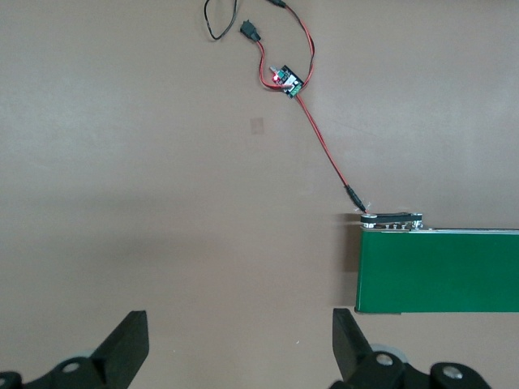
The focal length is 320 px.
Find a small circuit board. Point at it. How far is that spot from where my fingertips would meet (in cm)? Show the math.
Where the fingertips would meet: pixel (242, 316), depth ≈ 16.4 cm
Small circuit board: pixel (284, 76), depth ≈ 55.3 cm
Forward = object depth − fingertip depth = 55.3 − 16.4 = 38.9 cm
Right of the fingertips ≈ 4.9 cm
Down from the fingertips ≈ -27.7 cm
Distance = √(forward² + right² + down²) = √(38.9² + 4.9² + (-27.7)²) = 48.0 cm
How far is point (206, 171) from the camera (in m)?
0.581
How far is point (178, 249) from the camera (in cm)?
60.0
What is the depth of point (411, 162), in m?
0.592
